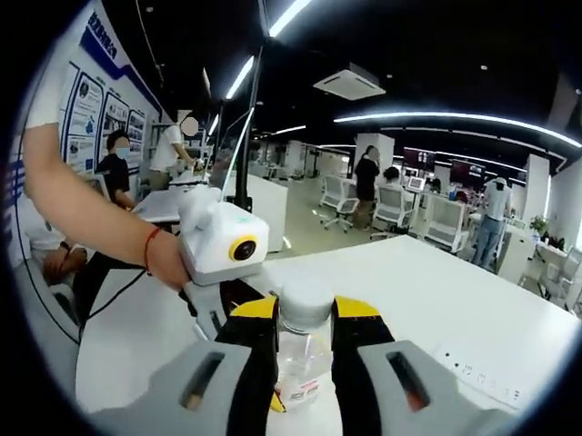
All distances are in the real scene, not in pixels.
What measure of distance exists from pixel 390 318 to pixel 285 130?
17.216ft

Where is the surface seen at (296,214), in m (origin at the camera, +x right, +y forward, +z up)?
(-0.097, 3.572, -0.061)

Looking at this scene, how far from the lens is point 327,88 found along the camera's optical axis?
287.3 centimetres

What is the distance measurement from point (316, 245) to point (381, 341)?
2.42m

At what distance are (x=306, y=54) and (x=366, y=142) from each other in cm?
294.1

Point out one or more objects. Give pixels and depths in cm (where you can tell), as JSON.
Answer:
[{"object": "power strip", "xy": [474, 371]}, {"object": "bottle", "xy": [300, 368]}, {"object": "cap", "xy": [306, 303], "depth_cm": 10.1}]

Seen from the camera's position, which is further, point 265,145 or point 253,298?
point 265,145

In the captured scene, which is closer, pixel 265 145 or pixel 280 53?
pixel 280 53

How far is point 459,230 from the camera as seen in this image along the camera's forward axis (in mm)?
1637

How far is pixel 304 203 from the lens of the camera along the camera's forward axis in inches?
165.71

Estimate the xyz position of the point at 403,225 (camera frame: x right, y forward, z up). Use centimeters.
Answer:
(151.6, 256.8, -21.2)

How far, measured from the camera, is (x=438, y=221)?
190.8 cm

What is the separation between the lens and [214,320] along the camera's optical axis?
11.9cm

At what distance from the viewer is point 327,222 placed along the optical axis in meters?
3.22

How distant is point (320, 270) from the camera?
1.649ft

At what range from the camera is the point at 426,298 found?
37.7 cm

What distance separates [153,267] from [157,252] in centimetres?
2.2

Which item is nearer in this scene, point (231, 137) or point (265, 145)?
point (231, 137)
